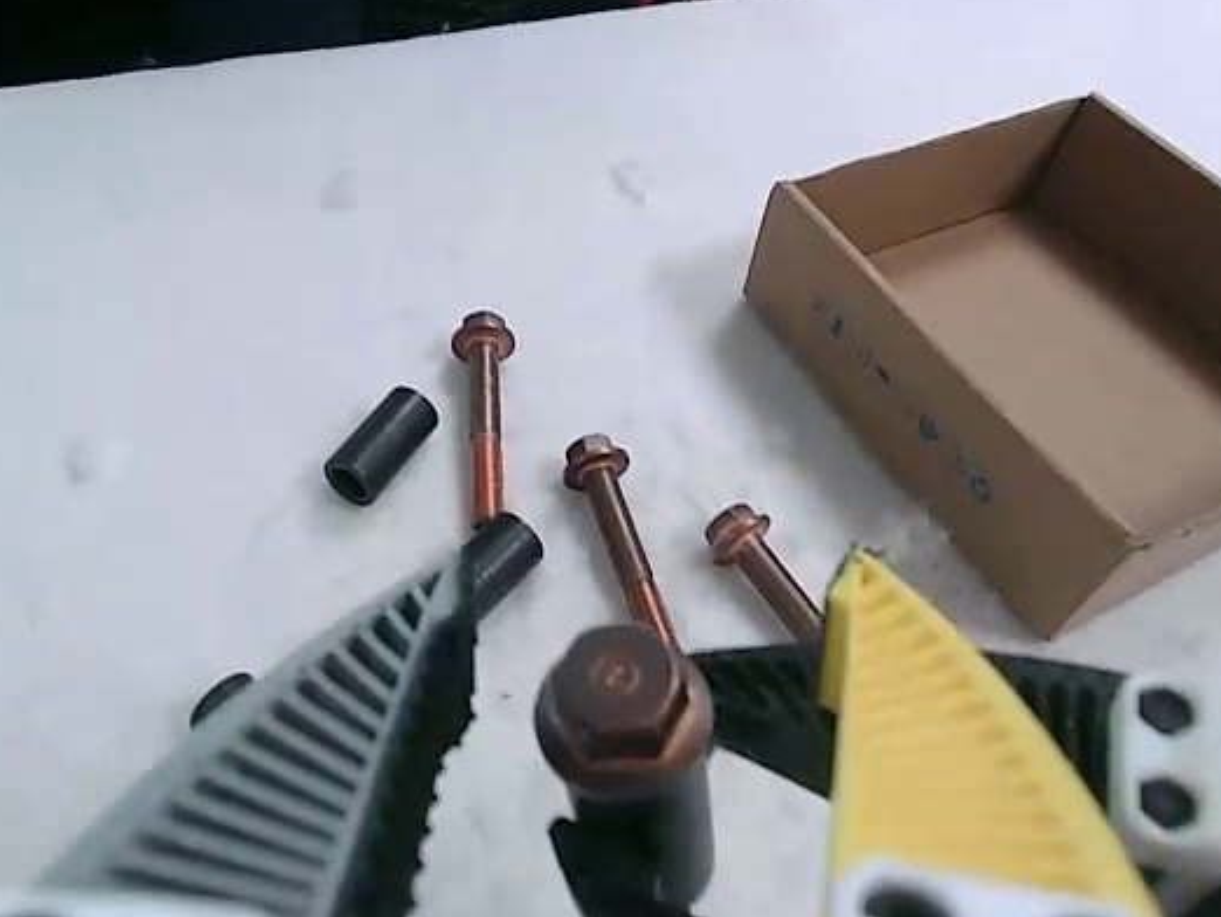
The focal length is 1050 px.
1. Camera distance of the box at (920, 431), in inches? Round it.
Somewhere near 12 in.
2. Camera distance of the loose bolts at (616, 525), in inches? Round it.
Somewhere near 12 in.
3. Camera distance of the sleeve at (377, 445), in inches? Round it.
Somewhere near 12 in.
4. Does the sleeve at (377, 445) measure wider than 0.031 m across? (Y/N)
N
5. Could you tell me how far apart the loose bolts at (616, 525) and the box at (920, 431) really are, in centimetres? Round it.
My estimate is 10 cm.
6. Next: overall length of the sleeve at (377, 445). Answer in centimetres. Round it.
Best guess, 4 cm.
